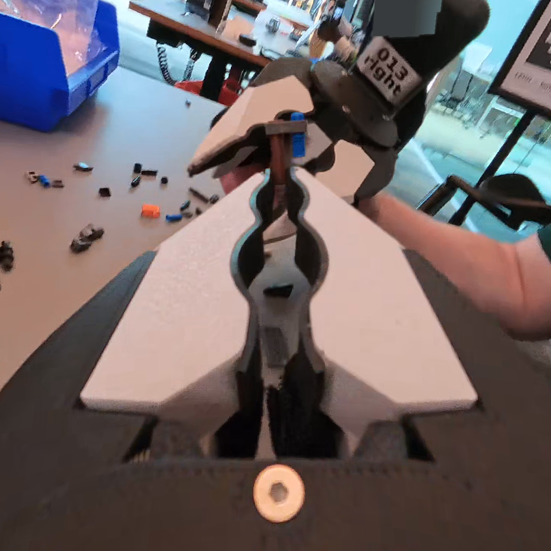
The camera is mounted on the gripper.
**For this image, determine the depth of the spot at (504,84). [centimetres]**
93.9 centimetres

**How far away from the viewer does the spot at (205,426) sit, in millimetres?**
76 millimetres

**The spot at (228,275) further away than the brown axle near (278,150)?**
Nope

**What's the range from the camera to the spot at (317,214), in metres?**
0.106 metres

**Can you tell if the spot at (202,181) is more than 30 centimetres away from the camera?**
Yep

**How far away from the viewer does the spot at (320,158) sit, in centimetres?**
21.6 centimetres

